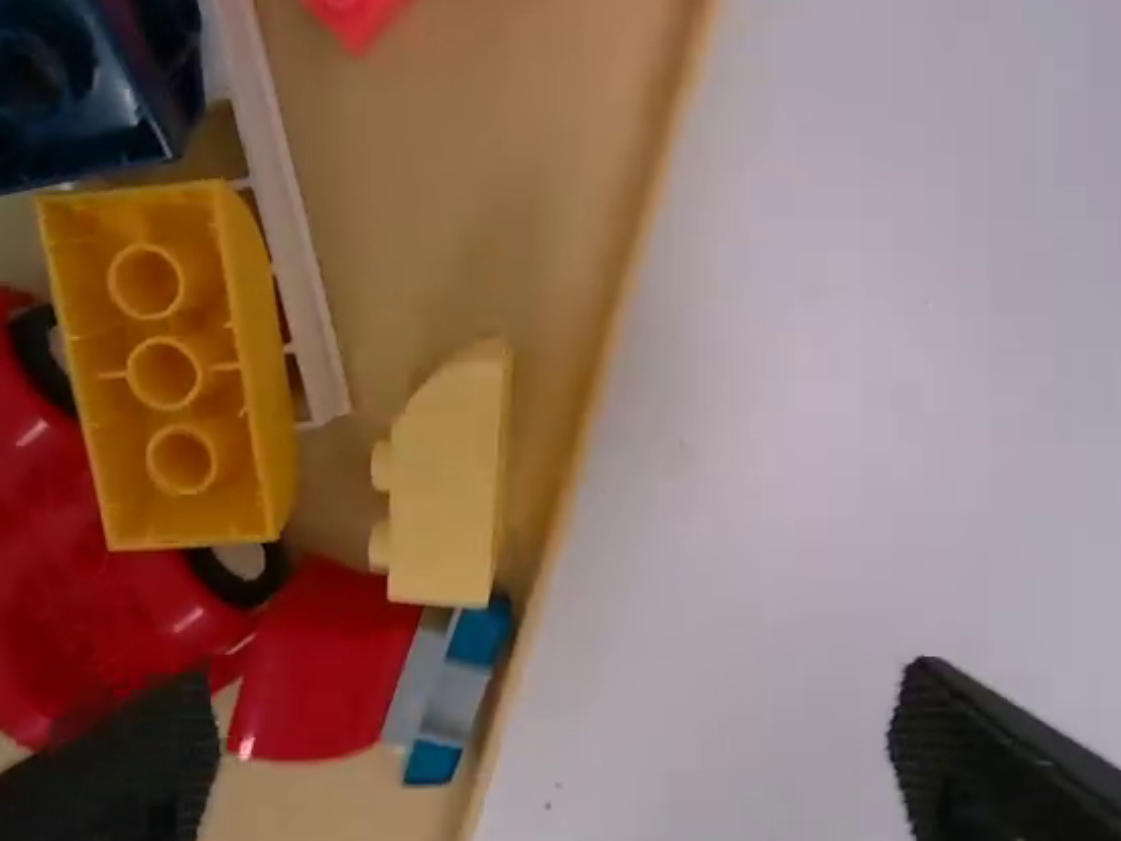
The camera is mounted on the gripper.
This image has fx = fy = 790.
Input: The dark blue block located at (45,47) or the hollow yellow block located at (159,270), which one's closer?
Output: I'd say the dark blue block.
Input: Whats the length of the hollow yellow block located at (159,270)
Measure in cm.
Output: It measures roughly 6.5 centimeters.
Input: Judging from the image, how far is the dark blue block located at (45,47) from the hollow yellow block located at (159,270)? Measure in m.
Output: Around 0.040 meters, point to point.
